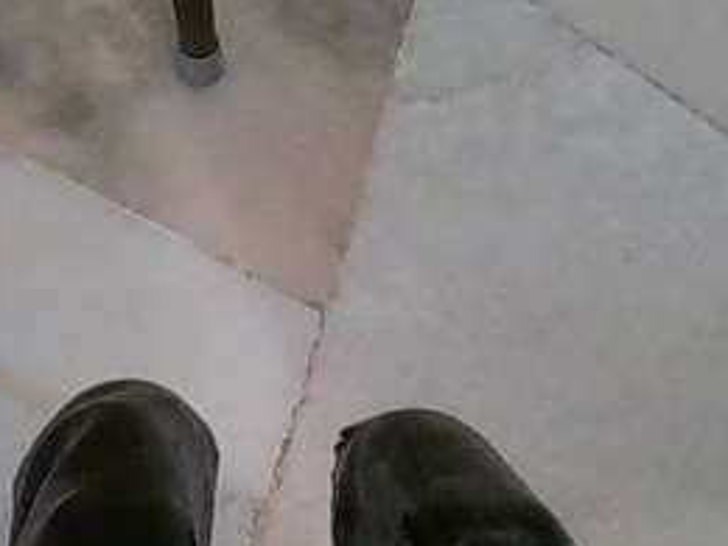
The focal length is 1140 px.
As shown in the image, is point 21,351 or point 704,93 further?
point 704,93

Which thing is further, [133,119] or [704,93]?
[704,93]

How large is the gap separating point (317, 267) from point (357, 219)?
0.123 feet

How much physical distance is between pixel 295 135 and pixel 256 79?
41 millimetres

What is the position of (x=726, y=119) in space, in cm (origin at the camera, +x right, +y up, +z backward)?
(22.0, 9.3, -75.6)

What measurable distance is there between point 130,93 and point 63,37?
0.05 metres

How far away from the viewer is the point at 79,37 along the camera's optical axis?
2.204 ft

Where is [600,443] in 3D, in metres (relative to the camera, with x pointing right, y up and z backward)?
(0.140, -0.105, -0.709)

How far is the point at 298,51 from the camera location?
2.292 ft

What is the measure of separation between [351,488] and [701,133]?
681 mm

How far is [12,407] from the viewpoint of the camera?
632mm

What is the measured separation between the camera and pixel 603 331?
0.72 metres

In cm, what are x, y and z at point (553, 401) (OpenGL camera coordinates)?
(11.1, -7.9, -70.5)

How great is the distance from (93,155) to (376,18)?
19.2 cm

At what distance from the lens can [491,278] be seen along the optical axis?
2.318ft

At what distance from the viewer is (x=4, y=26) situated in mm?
663

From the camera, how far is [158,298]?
0.66 metres

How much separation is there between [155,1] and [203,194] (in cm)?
12.0

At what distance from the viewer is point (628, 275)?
727 millimetres

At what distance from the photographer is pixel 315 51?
70.1cm
